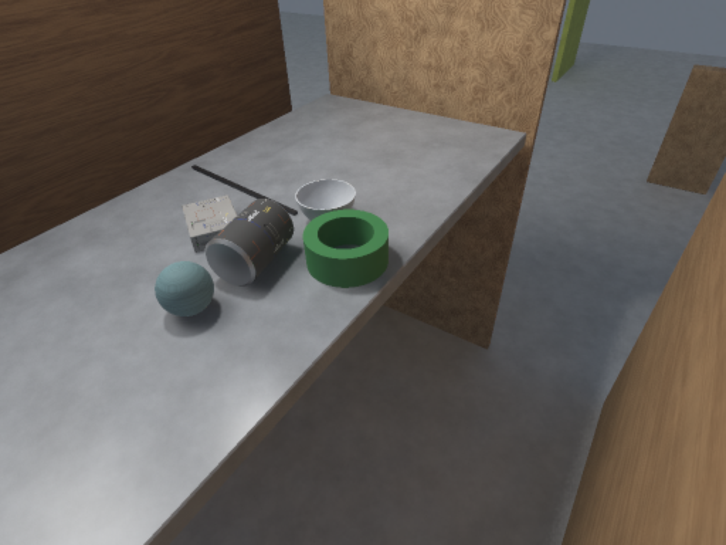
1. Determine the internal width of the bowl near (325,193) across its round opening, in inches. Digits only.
3
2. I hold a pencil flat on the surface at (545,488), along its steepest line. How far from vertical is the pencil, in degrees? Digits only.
90
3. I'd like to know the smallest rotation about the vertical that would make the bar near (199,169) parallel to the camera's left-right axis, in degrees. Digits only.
39
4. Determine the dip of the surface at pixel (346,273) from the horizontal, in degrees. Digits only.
90
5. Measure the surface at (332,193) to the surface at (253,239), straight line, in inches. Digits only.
8
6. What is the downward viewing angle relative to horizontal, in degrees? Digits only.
40
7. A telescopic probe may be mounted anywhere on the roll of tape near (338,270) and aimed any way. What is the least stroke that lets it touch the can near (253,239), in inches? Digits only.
1
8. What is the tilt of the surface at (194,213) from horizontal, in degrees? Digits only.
0
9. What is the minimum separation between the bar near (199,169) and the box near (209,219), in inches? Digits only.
2
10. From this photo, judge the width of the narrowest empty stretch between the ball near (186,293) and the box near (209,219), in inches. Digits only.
3
